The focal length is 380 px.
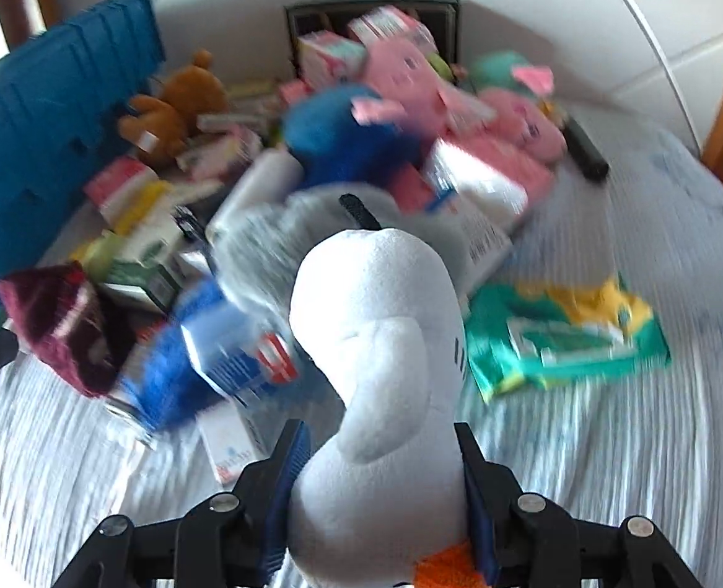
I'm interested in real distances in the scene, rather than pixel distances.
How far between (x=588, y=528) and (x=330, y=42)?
1.505 ft

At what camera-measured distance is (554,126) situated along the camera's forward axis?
0.420 metres

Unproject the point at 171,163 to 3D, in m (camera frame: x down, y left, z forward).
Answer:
(-0.198, 0.278, 0.488)

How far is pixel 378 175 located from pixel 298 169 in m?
0.075

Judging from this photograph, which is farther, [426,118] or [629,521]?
[426,118]

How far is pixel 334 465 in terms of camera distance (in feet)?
0.287

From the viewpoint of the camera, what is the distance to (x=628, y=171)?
43.7cm

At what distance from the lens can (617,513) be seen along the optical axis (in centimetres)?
18.5

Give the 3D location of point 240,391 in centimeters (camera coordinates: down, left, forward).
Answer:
(6.4, 8.2, 24.0)

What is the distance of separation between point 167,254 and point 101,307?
0.279 ft

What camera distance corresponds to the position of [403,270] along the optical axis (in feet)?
0.362

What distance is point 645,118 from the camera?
57.9 cm

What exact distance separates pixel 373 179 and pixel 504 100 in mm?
251

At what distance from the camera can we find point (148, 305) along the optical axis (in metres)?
0.299

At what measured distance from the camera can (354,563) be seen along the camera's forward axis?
0.071 meters

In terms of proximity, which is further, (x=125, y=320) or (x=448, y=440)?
(x=125, y=320)

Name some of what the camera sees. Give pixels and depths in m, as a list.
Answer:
- green wet-wipe pack [567, 336]: 0.242 m
- white plush duck [381, 411]: 0.093 m

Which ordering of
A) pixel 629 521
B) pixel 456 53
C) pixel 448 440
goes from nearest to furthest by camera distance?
1. pixel 629 521
2. pixel 448 440
3. pixel 456 53
